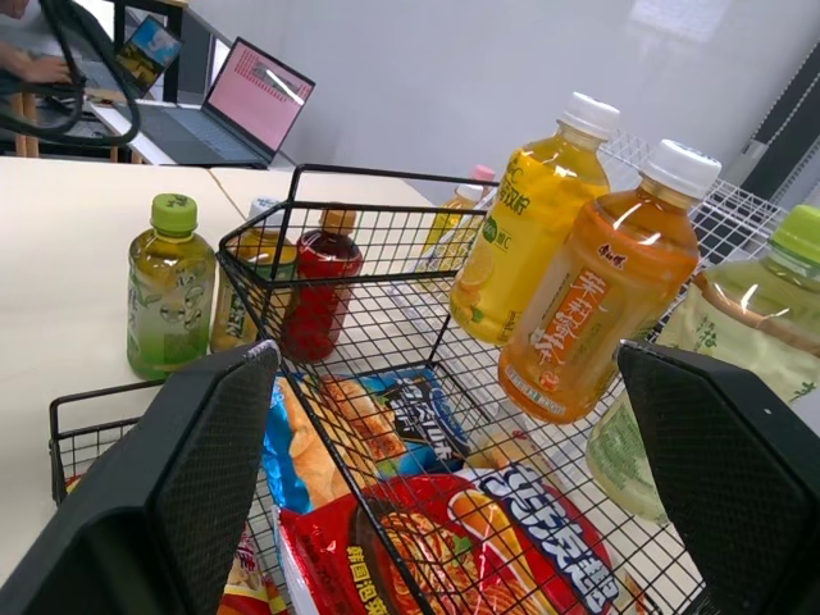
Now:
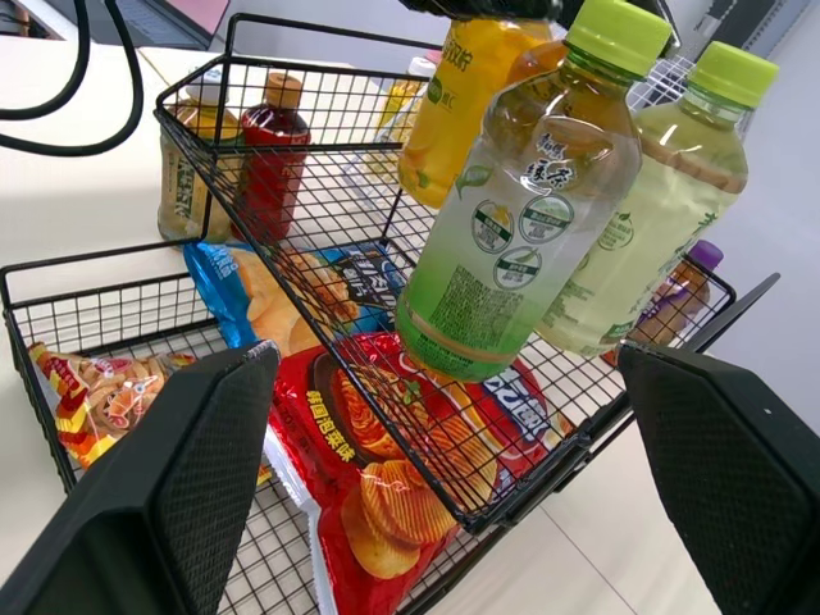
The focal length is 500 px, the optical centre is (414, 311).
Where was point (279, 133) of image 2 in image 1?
[332, 258]
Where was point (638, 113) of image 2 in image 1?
[713, 267]
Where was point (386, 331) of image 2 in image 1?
[430, 473]
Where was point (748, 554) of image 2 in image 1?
on the gripper
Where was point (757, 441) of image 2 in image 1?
on the gripper
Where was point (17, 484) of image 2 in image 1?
out of view
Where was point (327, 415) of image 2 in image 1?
[368, 578]
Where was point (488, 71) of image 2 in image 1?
[546, 214]
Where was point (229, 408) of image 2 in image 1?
on the gripper
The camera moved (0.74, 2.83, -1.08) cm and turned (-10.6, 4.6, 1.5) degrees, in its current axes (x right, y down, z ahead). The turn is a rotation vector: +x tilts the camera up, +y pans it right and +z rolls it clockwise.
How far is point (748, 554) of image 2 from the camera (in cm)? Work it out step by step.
Same point in image 1: it moves with the camera, so can't triangulate
Estimated depth ≈ 6.3 cm
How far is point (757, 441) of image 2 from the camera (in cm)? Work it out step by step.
Same point in image 1: it moves with the camera, so can't triangulate
Estimated depth ≈ 6.4 cm
